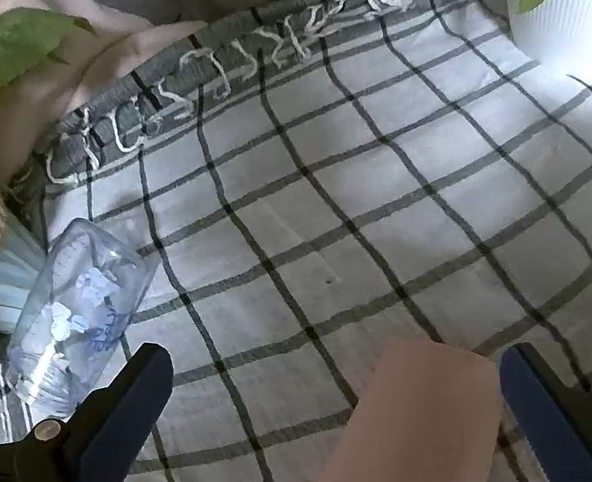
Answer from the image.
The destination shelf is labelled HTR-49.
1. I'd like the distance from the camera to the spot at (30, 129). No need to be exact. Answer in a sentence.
The spot at (30, 129) has a depth from the camera of 0.31 m.
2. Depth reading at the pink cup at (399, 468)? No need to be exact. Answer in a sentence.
From where the picture was taken, the pink cup at (399, 468) is about 0.13 m away.
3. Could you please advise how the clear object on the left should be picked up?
Gently, without squeezing too hard.
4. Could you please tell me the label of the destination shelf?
HTR-49
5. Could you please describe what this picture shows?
A gripper's dark fingers are over a white and dark checked cloth with a fringed edge, with a pink object between them, a clear bottle-like object on the left, and a bit of green leaf and a white pot at the top.
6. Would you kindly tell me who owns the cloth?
I can't tell that from the photo.
